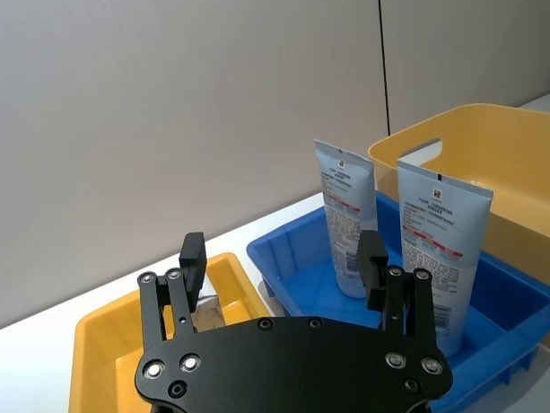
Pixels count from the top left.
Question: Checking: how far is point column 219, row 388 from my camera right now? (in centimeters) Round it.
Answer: 10 cm

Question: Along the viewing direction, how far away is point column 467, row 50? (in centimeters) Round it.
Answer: 60 cm

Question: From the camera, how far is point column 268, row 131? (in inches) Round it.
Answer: 20 in

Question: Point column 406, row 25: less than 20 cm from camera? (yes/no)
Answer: No

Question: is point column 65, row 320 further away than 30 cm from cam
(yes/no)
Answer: Yes

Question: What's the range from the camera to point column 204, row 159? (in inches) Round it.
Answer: 19 in

